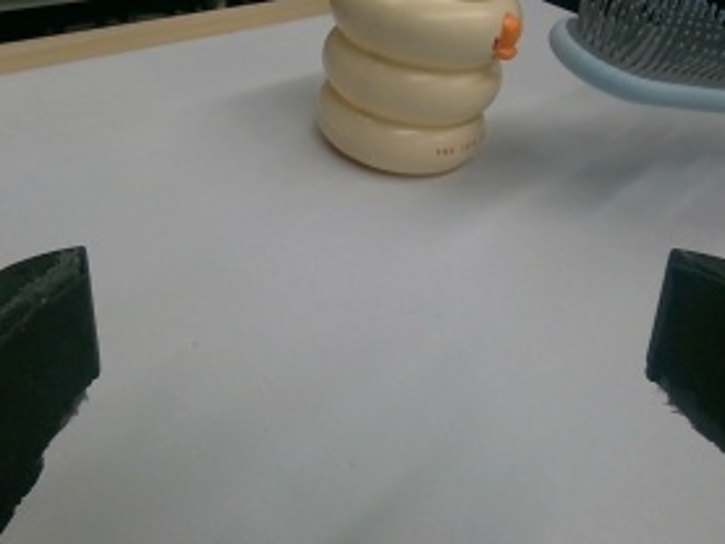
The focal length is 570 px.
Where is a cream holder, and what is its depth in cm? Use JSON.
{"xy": [427, 17], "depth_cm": 27.1}
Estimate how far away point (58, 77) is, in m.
0.368
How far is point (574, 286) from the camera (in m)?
0.277
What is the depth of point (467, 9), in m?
0.273
